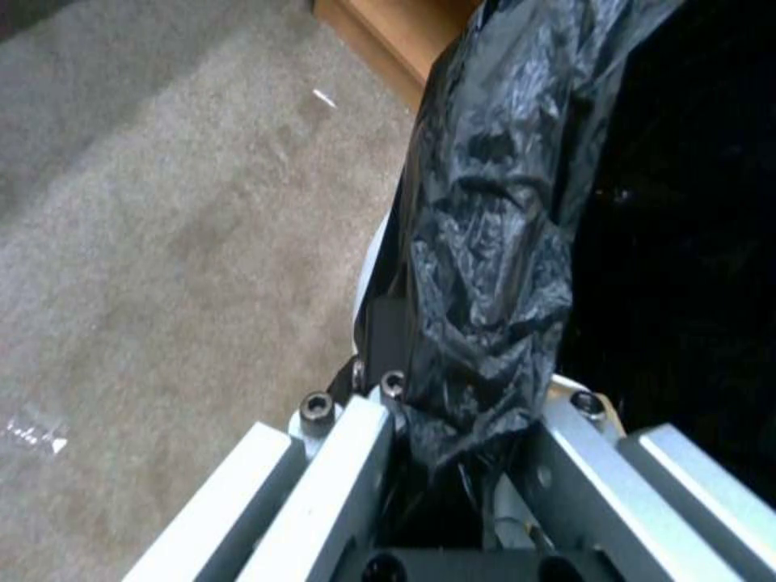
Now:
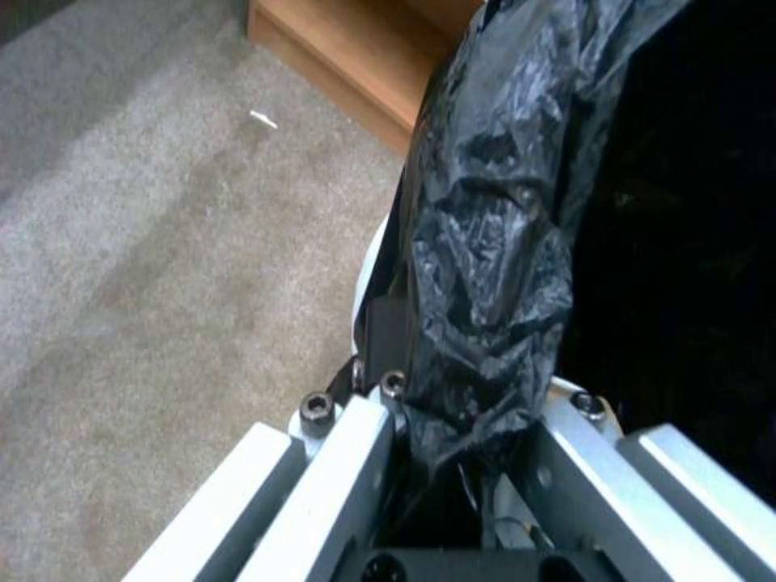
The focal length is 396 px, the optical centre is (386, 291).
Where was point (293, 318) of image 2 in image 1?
[346, 301]
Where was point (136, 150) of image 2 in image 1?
[206, 114]
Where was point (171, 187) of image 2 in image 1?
[237, 155]
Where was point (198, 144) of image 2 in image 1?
[264, 115]
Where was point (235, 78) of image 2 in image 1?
[300, 54]
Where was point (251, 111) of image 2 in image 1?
[314, 89]
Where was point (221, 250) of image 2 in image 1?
[282, 224]
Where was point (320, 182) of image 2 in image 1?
[377, 169]
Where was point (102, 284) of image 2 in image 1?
[171, 241]
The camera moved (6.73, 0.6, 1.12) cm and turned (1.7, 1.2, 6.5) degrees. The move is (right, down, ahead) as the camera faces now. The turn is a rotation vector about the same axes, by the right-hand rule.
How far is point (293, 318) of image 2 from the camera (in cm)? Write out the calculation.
In image 1: (346, 301)
Lens distortion: small
With the camera's turn undone = (346, 301) rotated by (-1.7, -1.2, -6.5) degrees = (340, 318)
Disparity in x = 340 - 293 = 47 px
Pixels from centre = 340 - 386 = -46 px
Depth = (focal length * move right - pixels from centre * move ahead) / disparity = (396 * 6.73 - (-46) * 1.12) / 47 = (2665.08 - (-51.52)) / 47 = 2716.6 / 47 = 57.8 cm
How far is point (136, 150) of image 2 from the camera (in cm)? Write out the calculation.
In image 1: (206, 114)
Lens distortion: small, but non-square pixels can throw off triangulation
Estimated depth ~ 58.4 cm
